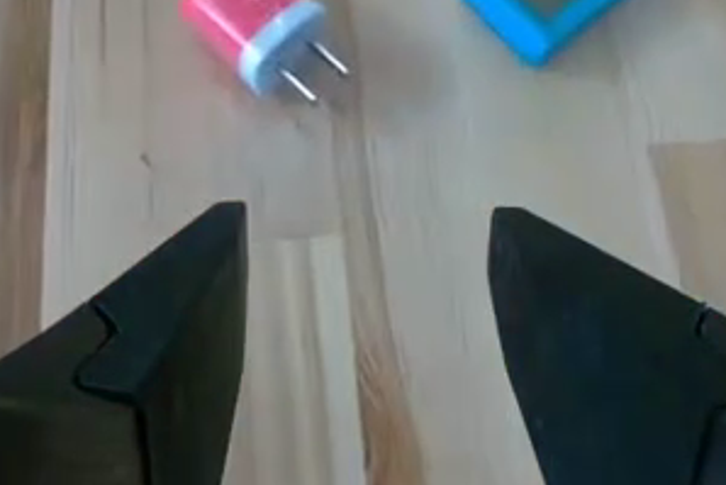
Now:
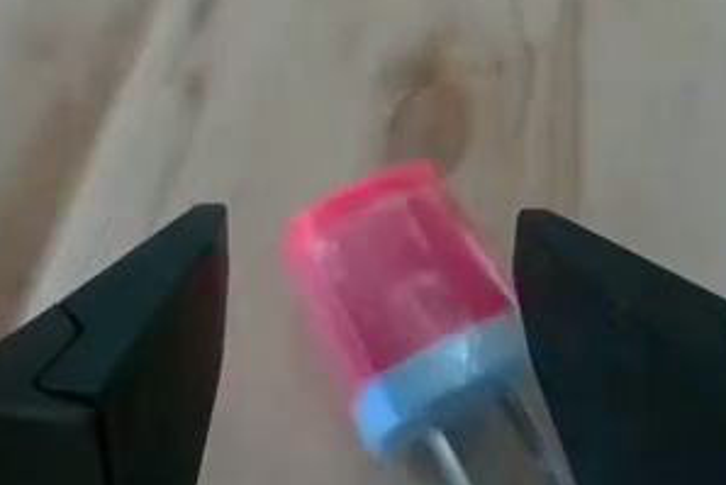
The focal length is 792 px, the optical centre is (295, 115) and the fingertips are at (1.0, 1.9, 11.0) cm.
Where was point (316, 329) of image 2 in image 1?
[208, 40]
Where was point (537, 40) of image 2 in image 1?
out of view
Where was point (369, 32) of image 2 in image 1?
out of view
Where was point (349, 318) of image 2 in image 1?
[225, 24]
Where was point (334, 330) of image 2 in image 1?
[219, 35]
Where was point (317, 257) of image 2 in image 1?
[200, 5]
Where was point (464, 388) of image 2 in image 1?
[286, 38]
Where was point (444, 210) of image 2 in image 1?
out of view
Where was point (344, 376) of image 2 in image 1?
[230, 54]
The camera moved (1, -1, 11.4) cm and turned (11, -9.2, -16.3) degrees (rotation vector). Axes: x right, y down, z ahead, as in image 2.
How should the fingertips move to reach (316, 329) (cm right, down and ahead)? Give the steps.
Same point in image 1: (208, 40)
Lens distortion: small
With the camera's turn undone = (208, 40) rotated by (-11, 9.2, 16.3) degrees = (337, 187)
Shift in y = 187 - 329 = -142 px
Pixels from centre = 187 - 115 = 72 px
Depth = (focal length * move down - pixels from centre * move ahead) / shift = (792 * (-1) - 72 * 11.4) / (-142) = (-792 - 820.8) / (-142) = -1612.8 / (-142) = 11.4 cm
Right of the camera = (x - centre x) * depth / focal length = (316 - 295) * 11.4 / 792 = 0.3 cm
Down from the camera = (y - centre y) * depth / focal length = (329 - 115) * 11.4 / 792 = 3.1 cm
From the fingertips = (right, down, depth) - fingertips = (0.3, 3.1, 11.4) - (1.0, 1.9, 11.0) = (-0.7, 1.2, 0.4) cm
Would closing now pinch that exact spot? maybe
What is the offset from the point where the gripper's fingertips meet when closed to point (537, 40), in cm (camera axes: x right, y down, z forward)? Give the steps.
Same point in image 1: out of view, so can't triangulate
Estimated depth ~ 17.1 cm
Right of the camera = (x - centre x) * depth / focal length = (537 - 295) * 17.1 / 792 = 5.2 cm
Down from the camera = (y - centre y) * depth / focal length = (40 - 115) * 17.1 / 792 = -1.6 cm
From the fingertips = (right, down, depth) - fingertips = (5.2, -1.6, 17.1) - (1.0, 1.9, 11.0) = (4.2, -3.5, 6.1) cm
Would closing now pinch that exact spot? no
